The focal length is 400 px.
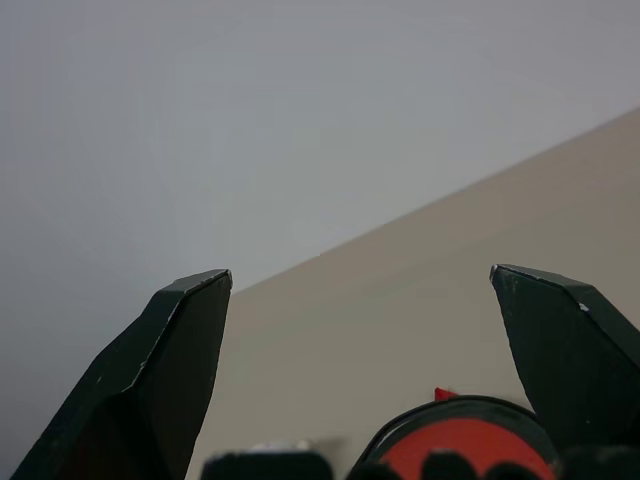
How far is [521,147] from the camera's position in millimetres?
567

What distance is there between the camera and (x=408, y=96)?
1.832 ft

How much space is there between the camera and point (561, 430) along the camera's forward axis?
0.244 ft

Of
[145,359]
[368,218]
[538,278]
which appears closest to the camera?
[145,359]

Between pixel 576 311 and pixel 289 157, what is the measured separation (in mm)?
572

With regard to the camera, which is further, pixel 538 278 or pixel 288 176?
pixel 288 176

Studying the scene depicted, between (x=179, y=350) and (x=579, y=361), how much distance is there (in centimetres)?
7.1

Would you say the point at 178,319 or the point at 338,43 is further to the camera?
the point at 338,43

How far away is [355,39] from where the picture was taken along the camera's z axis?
0.53 m

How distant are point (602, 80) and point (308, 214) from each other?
1.465 feet

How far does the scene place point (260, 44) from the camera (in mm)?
538

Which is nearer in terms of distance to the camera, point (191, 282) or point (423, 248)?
point (191, 282)

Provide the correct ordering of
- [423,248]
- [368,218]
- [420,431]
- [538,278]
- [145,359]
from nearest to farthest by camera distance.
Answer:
[145,359] → [538,278] → [420,431] → [423,248] → [368,218]

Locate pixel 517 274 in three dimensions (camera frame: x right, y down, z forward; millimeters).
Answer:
(47, 8, 90)

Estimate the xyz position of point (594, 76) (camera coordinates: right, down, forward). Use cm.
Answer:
(36.2, -21.2, 50.4)

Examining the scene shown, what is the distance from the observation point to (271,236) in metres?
0.69

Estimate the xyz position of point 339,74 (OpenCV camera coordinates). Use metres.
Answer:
(0.035, -0.233, 0.552)

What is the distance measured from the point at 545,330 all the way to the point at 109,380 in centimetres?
8.1

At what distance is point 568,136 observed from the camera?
1.796 ft

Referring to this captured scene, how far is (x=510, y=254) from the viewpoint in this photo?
1.328 ft

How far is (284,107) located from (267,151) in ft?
0.24

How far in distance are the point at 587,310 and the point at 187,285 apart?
0.245 ft

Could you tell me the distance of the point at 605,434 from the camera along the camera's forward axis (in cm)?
6.4
